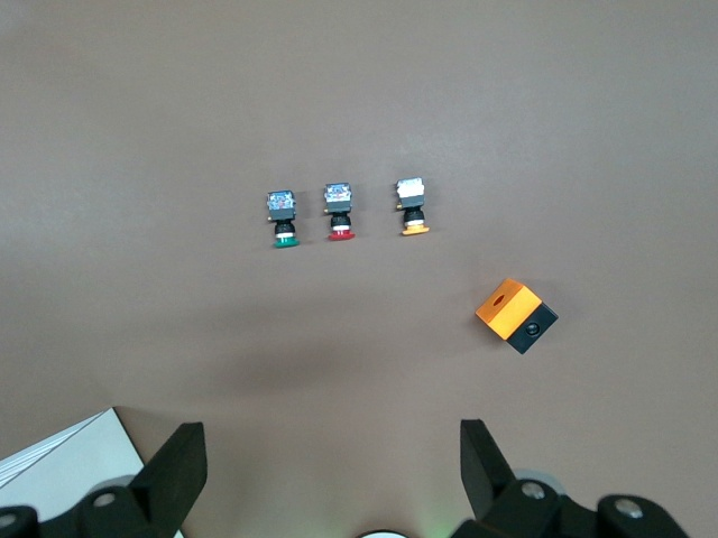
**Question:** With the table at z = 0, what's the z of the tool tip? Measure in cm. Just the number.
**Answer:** 49.0

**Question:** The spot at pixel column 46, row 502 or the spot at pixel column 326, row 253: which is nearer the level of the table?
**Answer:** spot at pixel column 326, row 253

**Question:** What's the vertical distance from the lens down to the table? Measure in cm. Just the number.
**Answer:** 64.5

